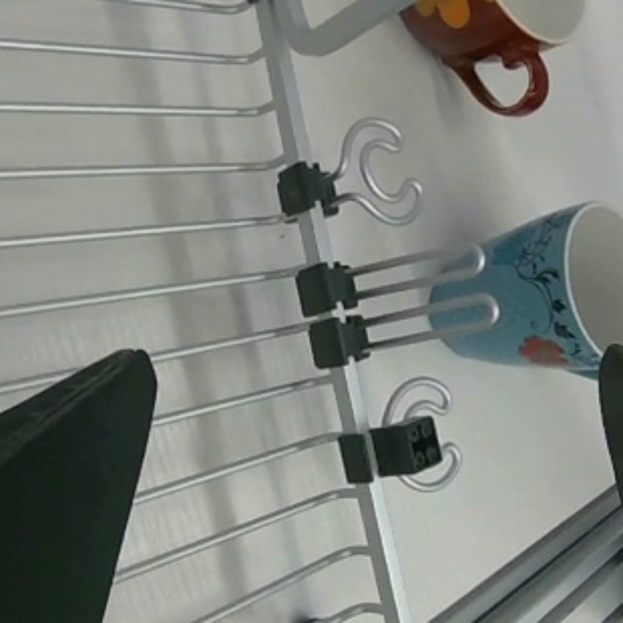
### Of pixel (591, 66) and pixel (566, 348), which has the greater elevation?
Pixel (566, 348).

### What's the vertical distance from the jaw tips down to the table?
19.9 cm.

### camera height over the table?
31.3 cm.

